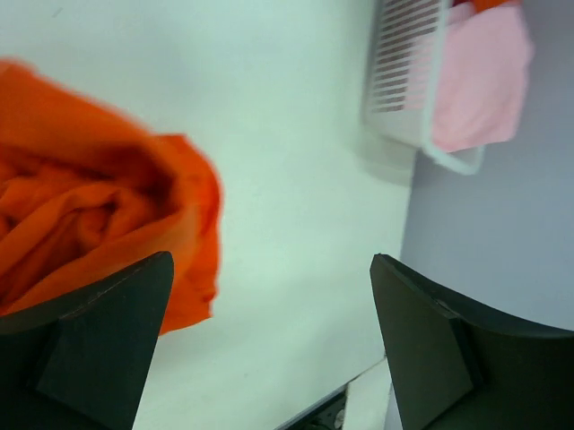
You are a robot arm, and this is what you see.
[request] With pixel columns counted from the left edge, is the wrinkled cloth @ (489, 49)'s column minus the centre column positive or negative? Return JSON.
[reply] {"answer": "positive"}
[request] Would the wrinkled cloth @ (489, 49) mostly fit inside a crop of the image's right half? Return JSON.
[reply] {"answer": "yes"}
